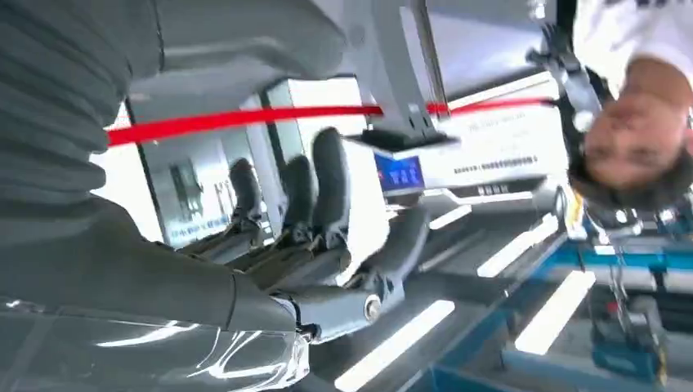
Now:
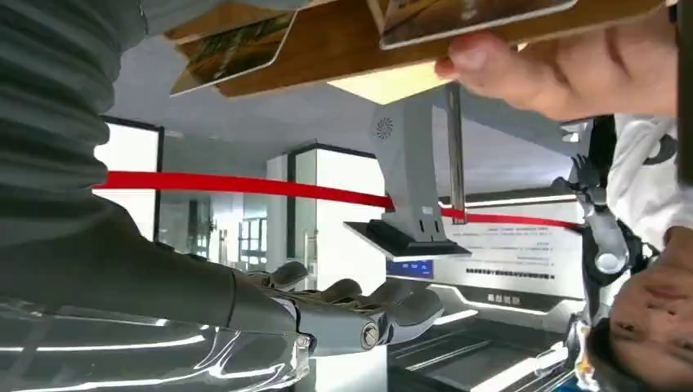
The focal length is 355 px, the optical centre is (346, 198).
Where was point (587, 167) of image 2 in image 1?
[557, 34]
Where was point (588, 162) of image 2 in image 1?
[557, 28]
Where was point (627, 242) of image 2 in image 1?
[599, 97]
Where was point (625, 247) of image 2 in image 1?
[598, 102]
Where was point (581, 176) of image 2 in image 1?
[551, 45]
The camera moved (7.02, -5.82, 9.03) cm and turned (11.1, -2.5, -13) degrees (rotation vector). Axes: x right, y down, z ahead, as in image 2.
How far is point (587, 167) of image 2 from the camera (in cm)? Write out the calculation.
Same point in image 1: (557, 34)
Lens distortion: small
Without the rotation = (557, 34) rotated by (-11.1, 2.5, 13) degrees = (589, 158)
Shift in y = 158 - 167 = -9 px, too small to triangulate
Depth ~ 157.7 cm
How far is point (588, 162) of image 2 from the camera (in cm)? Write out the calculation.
Same point in image 1: (557, 28)
Lens distortion: small
Without the rotation = (557, 28) rotated by (-11.1, 2.5, 13) degrees = (590, 153)
Shift in y = 153 - 162 = -9 px, too small to triangulate
Depth ~ 159.9 cm
